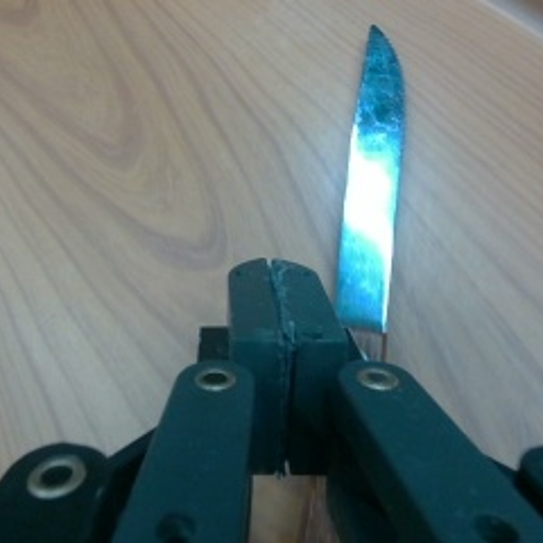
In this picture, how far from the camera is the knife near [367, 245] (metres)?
Roughly 0.13 m.

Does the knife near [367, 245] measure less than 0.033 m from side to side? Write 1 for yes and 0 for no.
1

